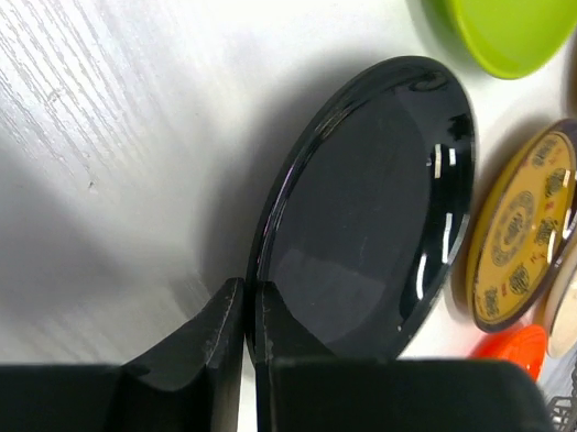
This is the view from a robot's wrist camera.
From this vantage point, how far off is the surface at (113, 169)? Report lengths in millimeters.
Around 124 millimeters
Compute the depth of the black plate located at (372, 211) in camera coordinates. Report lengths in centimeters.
Around 19.0 centimeters
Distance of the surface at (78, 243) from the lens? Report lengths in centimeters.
Around 12.3 centimeters
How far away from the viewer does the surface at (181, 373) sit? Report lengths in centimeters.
Around 6.9 centimeters
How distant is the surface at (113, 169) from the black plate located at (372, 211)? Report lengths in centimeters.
Around 11.0 centimeters
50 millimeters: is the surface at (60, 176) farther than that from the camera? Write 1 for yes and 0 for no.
1
